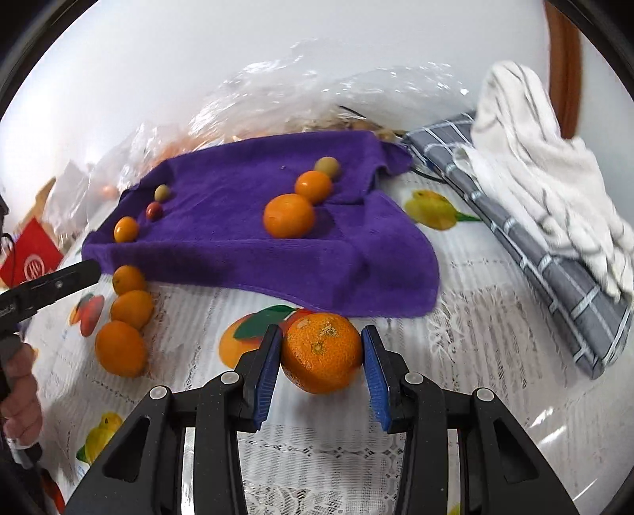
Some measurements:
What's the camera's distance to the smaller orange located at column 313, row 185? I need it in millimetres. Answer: Estimated at 202 millimetres.
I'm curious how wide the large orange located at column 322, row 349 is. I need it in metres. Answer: It measures about 0.036 metres.
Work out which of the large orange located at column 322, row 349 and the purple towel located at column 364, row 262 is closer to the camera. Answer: Closer: the large orange
